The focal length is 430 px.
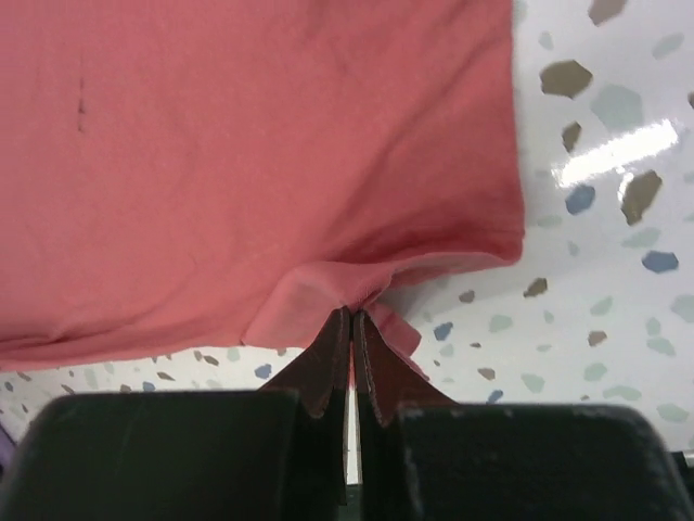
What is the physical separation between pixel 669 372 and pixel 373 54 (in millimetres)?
235

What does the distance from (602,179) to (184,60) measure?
0.770 ft

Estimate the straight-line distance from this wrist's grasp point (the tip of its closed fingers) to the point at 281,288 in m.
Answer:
0.146

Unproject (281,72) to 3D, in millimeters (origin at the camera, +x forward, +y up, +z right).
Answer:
(231, 106, -40)

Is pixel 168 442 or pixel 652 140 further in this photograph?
pixel 652 140

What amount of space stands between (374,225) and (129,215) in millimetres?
185

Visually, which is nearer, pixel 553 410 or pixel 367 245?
pixel 553 410

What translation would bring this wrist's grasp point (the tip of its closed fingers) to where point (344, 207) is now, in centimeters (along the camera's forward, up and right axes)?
(10.3, 5.3, -0.5)

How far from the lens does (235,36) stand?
230mm

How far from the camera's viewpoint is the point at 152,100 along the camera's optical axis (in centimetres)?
26.1

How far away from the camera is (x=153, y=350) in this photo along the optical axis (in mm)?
349

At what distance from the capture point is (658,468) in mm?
30

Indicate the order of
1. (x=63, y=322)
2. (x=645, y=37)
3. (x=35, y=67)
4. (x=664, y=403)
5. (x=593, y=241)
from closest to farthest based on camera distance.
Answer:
(x=645, y=37) < (x=593, y=241) < (x=664, y=403) < (x=35, y=67) < (x=63, y=322)

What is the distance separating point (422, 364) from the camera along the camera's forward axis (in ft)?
0.930

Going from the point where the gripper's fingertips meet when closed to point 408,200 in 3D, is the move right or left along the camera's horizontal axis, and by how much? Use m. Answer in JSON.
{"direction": "right", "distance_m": 0.031}

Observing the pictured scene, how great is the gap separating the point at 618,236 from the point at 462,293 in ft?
0.282

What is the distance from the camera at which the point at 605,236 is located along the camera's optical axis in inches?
8.48

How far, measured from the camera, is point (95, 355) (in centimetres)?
37.0

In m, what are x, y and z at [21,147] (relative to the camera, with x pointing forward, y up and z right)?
(0.311, 0.089, -0.247)

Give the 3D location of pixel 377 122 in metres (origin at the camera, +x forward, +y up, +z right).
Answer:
(0.226, 0.077, 0.012)

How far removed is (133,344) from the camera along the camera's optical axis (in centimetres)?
35.5

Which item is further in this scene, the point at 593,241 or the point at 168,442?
the point at 593,241

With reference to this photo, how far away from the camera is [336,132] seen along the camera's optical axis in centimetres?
23.6

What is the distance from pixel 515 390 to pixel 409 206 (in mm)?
136

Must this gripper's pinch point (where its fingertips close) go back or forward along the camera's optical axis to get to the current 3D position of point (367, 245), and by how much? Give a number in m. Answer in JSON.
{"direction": "forward", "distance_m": 0.108}

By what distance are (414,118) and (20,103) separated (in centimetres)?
27.7

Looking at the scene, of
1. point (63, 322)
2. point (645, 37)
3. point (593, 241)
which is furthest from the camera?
point (63, 322)
